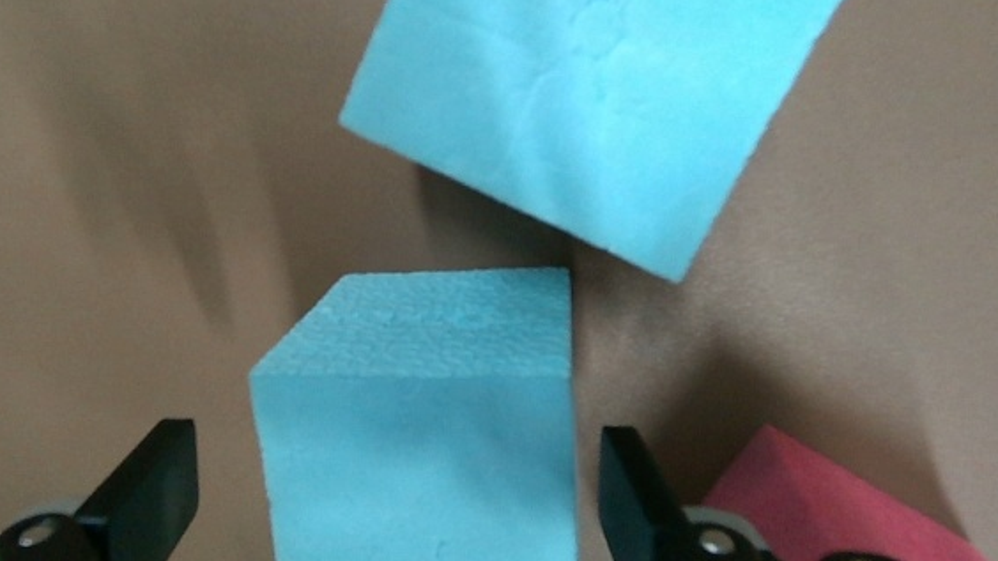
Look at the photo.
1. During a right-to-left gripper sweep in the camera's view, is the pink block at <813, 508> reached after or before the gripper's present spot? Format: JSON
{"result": "before"}
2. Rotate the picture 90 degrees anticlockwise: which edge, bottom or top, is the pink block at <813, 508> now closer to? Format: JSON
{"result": "top"}
